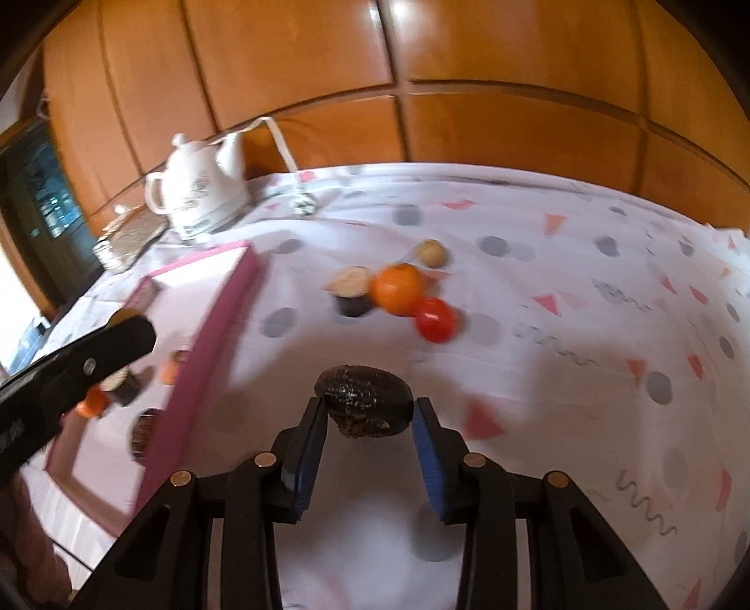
If the camera panned left, would the patterned white desk cloth @ 597,361's distance from the centre of the view grow?
Answer: Yes
If the lens is focused on the glossy red tomato @ 436,324, should I tell the photographer to turn the focus nearer or farther to sharpen the dark round fruit @ 368,401?
Answer: Nearer
For the glossy red tomato @ 436,324 and the dark round fruit @ 368,401 to be equally far from the camera by moving only the dark round fruit @ 368,401, should the dark round fruit @ 368,401 go toward the camera or away from the camera?
Answer: Away from the camera
